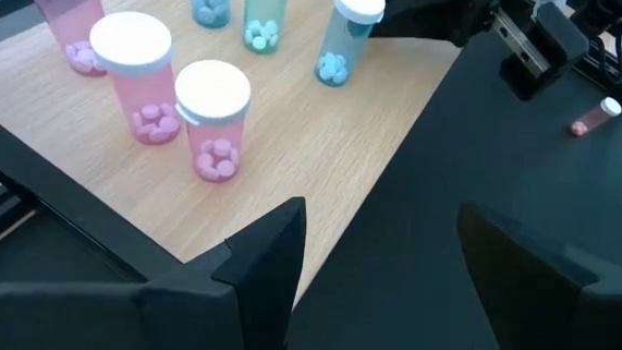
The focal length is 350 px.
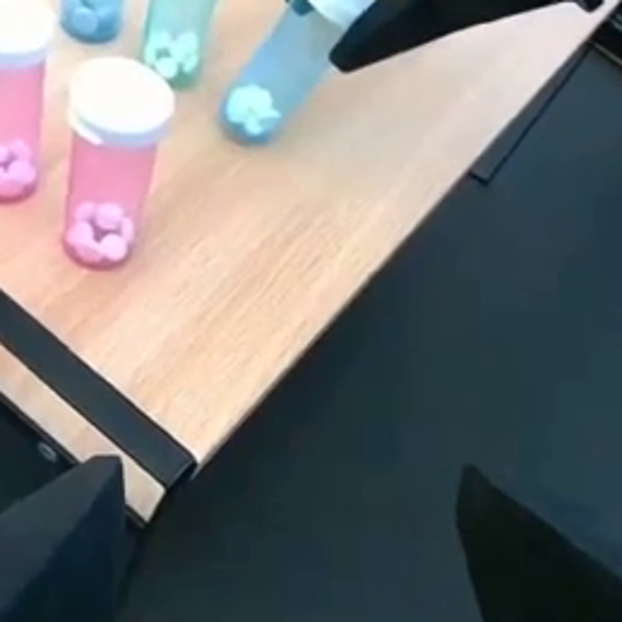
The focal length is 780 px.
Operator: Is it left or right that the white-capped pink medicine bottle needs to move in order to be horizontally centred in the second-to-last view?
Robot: right
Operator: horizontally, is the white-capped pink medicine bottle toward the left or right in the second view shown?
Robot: left
